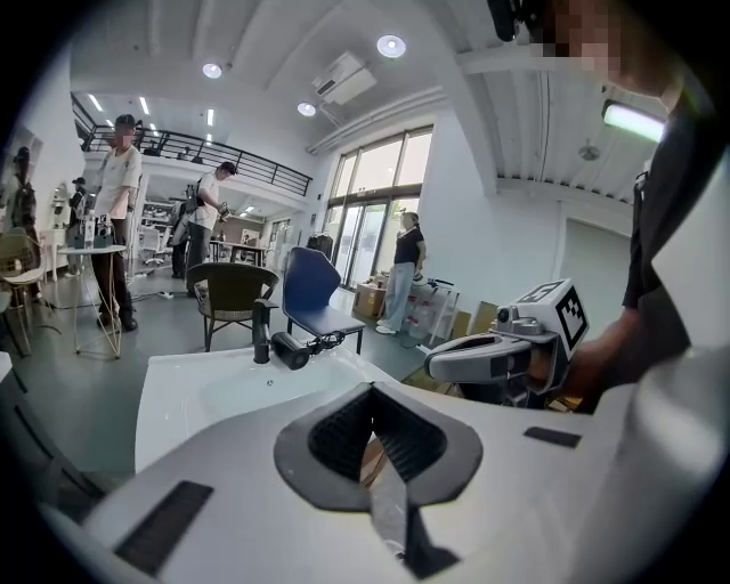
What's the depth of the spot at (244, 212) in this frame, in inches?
191.5
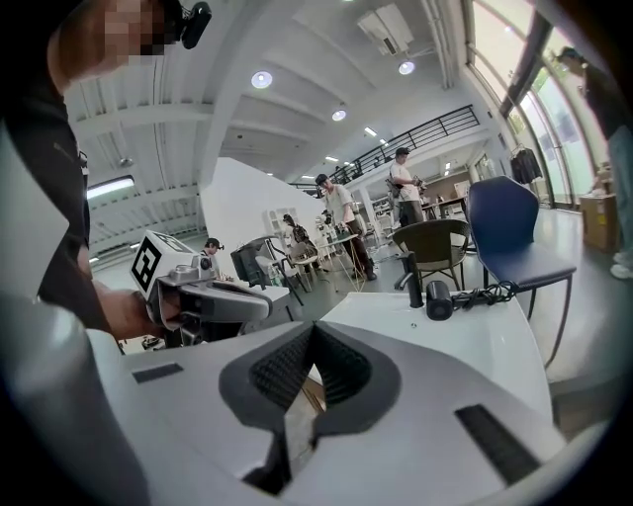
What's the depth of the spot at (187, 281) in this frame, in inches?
5.4
